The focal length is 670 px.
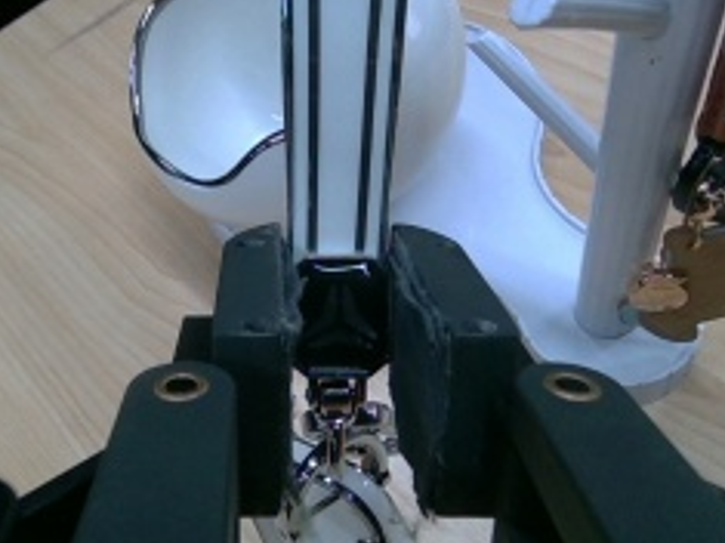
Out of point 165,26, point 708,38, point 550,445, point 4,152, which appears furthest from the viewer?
point 4,152

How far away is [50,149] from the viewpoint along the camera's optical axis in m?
0.370

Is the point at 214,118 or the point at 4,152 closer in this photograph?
the point at 214,118

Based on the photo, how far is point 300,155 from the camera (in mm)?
88

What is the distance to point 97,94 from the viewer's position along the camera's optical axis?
15.46 inches

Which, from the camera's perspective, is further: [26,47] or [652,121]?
[26,47]

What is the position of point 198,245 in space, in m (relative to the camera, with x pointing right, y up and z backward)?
(-0.076, 0.012, -0.306)

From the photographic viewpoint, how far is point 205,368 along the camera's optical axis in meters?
0.072

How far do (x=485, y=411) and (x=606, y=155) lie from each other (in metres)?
0.117

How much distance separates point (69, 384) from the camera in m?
0.273

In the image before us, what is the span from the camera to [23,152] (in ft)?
1.222

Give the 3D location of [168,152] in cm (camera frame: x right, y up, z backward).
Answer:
(-7.6, 4.6, -25.4)

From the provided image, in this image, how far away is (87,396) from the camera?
267 millimetres

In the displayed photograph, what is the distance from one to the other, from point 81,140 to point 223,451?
35.5cm

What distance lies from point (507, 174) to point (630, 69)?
0.132 m

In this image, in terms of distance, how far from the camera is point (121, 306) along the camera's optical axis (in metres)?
0.291

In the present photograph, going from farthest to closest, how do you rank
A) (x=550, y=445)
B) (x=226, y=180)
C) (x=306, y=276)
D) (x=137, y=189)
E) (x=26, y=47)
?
(x=26, y=47), (x=137, y=189), (x=226, y=180), (x=306, y=276), (x=550, y=445)

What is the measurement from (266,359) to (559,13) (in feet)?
0.224

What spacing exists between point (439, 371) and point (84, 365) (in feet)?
0.777

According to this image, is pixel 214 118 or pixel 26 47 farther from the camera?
pixel 26 47

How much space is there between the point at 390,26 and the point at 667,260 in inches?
5.59

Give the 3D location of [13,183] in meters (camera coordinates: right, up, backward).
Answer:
(-0.197, 0.050, -0.358)

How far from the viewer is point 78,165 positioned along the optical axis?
0.356m
